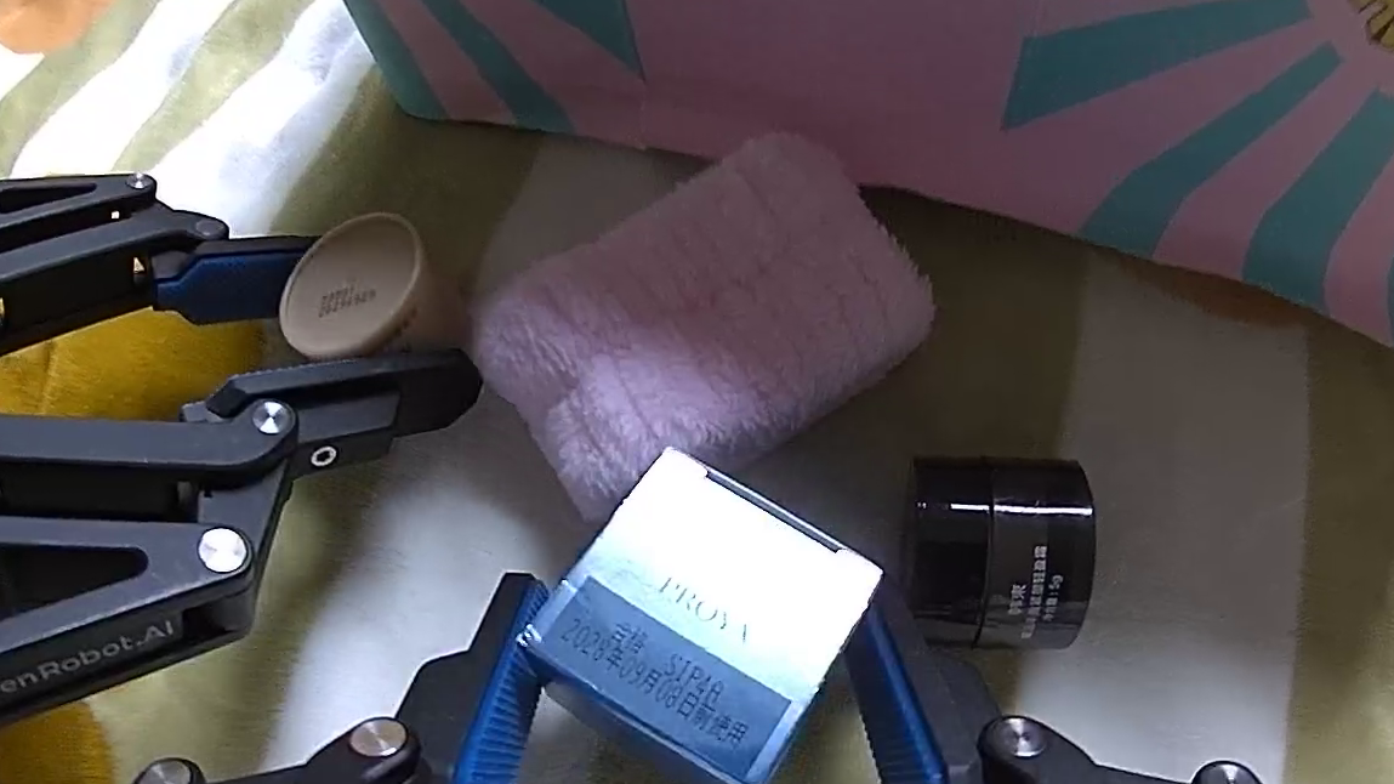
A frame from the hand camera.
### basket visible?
no

### Locate a blue-and-white carton and estimate the distance from the camera (centimeters).
column 703, row 620, 9.9 cm

